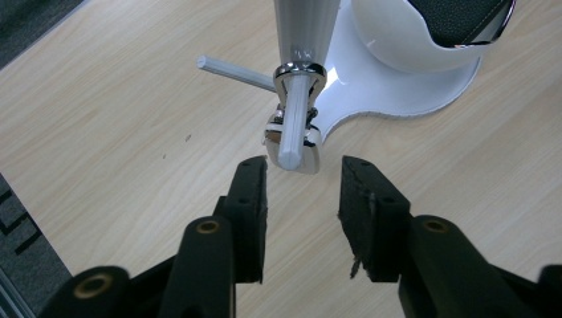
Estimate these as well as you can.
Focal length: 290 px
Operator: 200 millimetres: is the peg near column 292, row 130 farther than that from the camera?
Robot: Nope
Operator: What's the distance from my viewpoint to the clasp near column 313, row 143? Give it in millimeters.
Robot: 184
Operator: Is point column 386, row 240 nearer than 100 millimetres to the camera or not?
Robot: Yep
